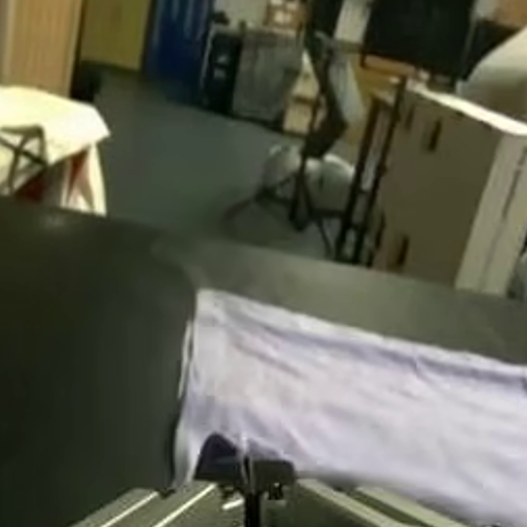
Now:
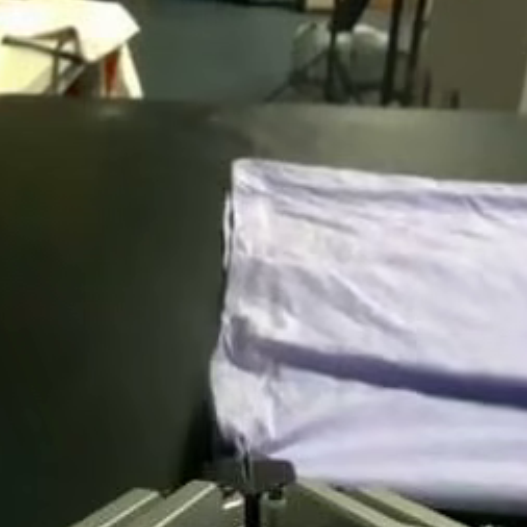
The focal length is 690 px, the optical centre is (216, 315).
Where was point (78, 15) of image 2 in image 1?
[48, 114]
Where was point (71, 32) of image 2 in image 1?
[38, 130]
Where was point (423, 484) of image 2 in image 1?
out of view
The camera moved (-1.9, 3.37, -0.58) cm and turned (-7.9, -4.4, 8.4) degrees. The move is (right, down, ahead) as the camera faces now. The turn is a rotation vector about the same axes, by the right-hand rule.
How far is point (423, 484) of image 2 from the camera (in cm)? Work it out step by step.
Same point in image 1: out of view, so can't triangulate
Depth by eye ≈ 26.4 cm
